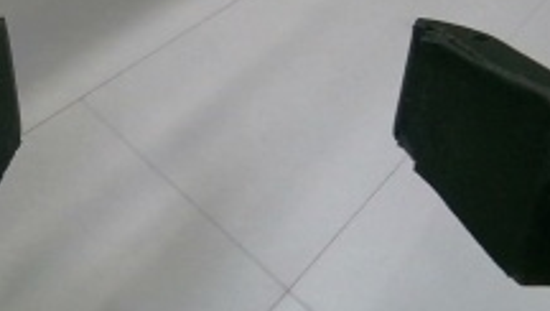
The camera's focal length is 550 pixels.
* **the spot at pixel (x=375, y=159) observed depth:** 20.1 centimeters.
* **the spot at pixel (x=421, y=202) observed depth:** 19.5 centimeters.
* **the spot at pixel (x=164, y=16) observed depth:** 21.6 centimeters.
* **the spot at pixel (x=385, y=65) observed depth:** 22.9 centimeters.
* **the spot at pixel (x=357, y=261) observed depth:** 17.8 centimeters.
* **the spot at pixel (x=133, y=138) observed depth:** 18.0 centimeters.
